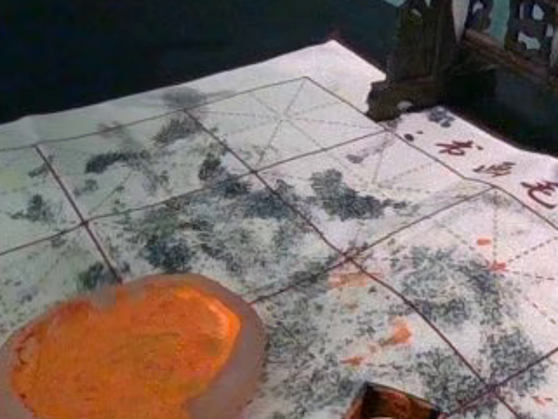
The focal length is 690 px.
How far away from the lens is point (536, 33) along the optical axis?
1.229 feet

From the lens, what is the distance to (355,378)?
0.882 ft

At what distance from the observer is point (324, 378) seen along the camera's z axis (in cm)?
27.1

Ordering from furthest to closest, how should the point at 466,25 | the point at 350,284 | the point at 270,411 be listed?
the point at 466,25 → the point at 350,284 → the point at 270,411

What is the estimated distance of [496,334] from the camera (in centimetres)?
28.5

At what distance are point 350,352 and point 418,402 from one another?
73 millimetres

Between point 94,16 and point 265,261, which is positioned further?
point 94,16

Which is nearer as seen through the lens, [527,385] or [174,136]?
[527,385]

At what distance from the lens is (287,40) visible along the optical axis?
0.58 metres

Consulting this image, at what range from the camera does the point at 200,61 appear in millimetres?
547

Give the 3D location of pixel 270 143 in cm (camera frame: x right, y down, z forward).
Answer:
(-0.4, -4.1, 43.7)

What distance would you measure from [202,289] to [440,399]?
0.11 meters

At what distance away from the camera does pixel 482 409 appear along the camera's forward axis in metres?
0.26

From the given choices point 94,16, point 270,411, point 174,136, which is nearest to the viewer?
point 270,411

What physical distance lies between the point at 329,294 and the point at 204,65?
281 millimetres

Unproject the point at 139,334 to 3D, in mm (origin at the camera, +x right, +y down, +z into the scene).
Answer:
(-55, 50, 279)

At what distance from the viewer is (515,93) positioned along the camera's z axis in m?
0.48

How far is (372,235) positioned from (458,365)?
95mm

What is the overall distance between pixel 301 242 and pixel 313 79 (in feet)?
0.66

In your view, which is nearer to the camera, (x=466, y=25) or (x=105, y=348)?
(x=105, y=348)

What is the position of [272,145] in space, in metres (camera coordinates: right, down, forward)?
(-0.003, -0.040, 0.435)

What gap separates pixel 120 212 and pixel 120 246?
0.098 ft

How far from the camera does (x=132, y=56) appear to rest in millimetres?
559
